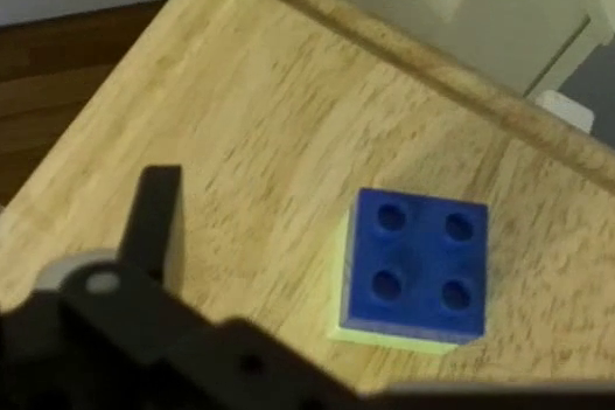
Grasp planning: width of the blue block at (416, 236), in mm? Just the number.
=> 31
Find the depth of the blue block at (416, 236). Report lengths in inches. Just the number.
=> 7.7
